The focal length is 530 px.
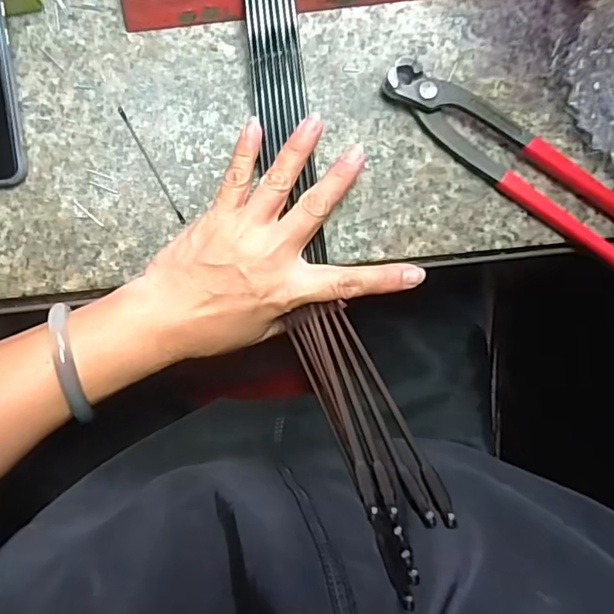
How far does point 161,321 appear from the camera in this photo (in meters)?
0.289

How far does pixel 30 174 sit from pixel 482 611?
326mm

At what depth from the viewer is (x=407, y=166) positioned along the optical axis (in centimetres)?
34.5

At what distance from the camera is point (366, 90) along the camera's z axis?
13.27 inches

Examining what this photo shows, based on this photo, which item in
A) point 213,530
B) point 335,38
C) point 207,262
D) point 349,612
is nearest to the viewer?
point 349,612

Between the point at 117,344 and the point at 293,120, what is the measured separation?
0.169 meters

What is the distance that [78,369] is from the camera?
0.892ft

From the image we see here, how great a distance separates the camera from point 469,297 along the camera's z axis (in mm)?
512

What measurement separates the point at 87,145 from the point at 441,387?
36.3cm

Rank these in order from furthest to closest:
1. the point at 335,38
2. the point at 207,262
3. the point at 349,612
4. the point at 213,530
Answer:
the point at 335,38 → the point at 207,262 → the point at 213,530 → the point at 349,612

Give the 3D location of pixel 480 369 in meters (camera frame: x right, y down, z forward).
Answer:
(0.154, 0.054, 0.525)

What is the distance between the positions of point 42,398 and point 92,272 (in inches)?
3.33

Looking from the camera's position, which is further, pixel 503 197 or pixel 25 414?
pixel 503 197

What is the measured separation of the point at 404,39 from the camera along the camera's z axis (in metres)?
0.339

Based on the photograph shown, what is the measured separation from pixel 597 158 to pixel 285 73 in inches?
8.00

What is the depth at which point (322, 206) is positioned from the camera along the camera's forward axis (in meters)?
0.306

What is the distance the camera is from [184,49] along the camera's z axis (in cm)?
31.7

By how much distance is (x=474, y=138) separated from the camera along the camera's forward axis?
0.349m

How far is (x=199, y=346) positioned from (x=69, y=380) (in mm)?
74

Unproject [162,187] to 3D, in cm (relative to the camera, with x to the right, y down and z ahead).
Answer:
(-9.2, -7.6, 32.0)

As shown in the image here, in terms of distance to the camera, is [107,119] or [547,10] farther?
[547,10]

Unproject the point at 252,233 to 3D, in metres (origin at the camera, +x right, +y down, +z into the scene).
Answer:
(-0.032, -0.043, 0.297)

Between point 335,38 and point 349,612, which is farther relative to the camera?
point 335,38
